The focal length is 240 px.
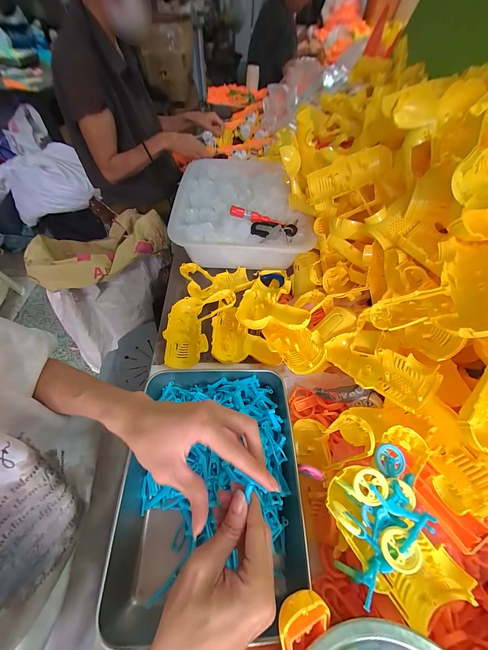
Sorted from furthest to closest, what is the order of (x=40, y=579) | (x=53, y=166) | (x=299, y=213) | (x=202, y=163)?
1. (x=53, y=166)
2. (x=202, y=163)
3. (x=299, y=213)
4. (x=40, y=579)

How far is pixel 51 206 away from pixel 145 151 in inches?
36.31

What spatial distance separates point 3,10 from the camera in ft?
3.828

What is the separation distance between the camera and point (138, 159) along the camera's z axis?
69.8 centimetres

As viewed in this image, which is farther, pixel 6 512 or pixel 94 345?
pixel 94 345

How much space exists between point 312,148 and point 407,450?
0.553 m

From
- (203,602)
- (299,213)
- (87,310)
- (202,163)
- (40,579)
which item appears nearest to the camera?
(203,602)

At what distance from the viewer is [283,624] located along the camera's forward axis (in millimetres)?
181

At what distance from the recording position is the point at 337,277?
45.5cm

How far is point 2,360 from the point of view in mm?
272

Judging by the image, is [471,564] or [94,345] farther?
[94,345]

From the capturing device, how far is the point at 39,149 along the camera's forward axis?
1231 mm

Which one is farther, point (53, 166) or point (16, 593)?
point (53, 166)

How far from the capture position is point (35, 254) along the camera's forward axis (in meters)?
0.646

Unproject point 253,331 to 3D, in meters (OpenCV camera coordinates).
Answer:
(0.017, 0.011, 0.439)

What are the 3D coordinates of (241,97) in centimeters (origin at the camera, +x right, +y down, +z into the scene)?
(-1.1, -101.0, 107.2)

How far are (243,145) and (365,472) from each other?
3.299ft

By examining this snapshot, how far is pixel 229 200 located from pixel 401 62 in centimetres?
73.9

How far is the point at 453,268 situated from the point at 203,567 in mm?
376

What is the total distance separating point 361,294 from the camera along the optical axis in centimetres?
42.7

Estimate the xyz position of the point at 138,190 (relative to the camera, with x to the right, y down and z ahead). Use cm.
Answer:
(-37.3, -47.4, 85.2)

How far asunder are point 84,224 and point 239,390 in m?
1.545

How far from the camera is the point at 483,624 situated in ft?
0.766
